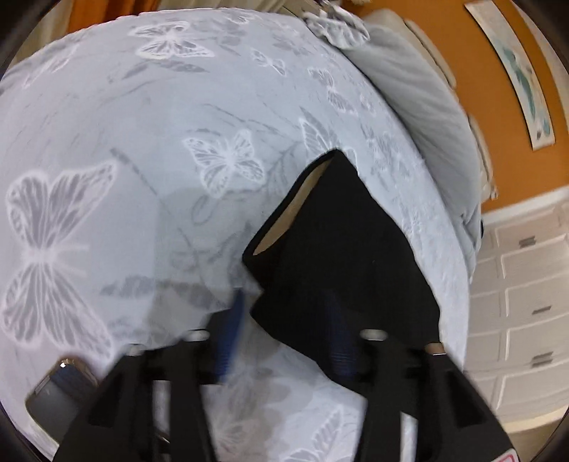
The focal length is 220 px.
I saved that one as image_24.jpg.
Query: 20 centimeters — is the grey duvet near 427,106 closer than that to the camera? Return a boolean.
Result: false
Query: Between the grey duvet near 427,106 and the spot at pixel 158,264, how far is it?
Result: ~86.2 centimeters
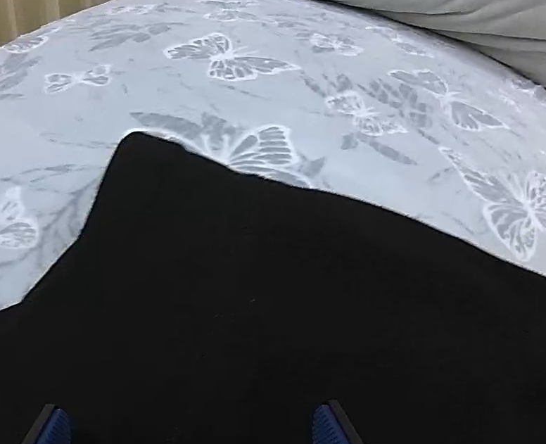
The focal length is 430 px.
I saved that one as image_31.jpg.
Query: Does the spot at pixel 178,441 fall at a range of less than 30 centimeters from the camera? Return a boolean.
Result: true
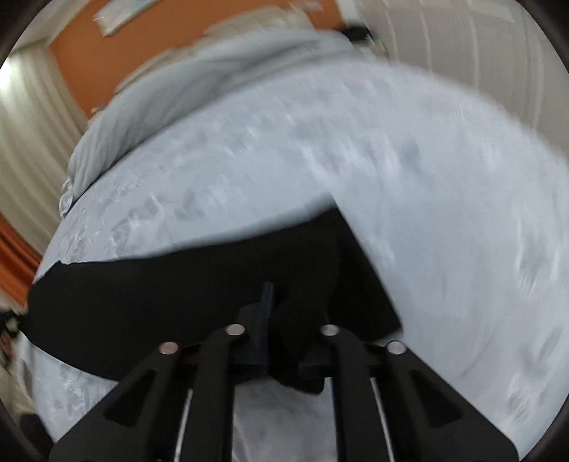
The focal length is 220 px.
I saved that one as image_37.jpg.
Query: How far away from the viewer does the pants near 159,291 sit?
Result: ~18.3 centimeters
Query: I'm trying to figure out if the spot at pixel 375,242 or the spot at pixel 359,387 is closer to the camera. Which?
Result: the spot at pixel 359,387
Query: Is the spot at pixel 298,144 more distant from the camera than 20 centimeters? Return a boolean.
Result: true
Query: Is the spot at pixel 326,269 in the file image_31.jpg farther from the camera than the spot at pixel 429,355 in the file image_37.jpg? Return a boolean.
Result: true
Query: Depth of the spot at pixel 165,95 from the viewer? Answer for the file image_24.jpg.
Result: ~13.9 centimeters
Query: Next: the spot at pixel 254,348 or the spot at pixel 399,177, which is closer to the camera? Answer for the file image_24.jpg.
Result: the spot at pixel 254,348
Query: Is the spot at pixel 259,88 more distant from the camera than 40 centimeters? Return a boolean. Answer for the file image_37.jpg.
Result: true
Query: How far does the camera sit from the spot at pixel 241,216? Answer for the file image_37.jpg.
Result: ~22.1 centimeters
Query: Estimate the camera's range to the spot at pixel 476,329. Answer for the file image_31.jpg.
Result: ~19.9 centimeters
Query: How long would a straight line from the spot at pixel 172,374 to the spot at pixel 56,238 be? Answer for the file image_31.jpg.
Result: ~10.8 centimeters
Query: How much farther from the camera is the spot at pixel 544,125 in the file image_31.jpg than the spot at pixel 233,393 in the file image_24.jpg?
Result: 40.4 centimeters
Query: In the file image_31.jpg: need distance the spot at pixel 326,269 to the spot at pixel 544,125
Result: ~52.4 centimeters
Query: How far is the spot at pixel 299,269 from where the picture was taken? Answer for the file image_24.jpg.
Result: ~16.6 centimeters
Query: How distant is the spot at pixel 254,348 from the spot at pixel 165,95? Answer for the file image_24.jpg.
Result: ~22.1 centimeters
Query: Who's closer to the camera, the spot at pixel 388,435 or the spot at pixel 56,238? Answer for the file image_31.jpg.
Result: the spot at pixel 388,435
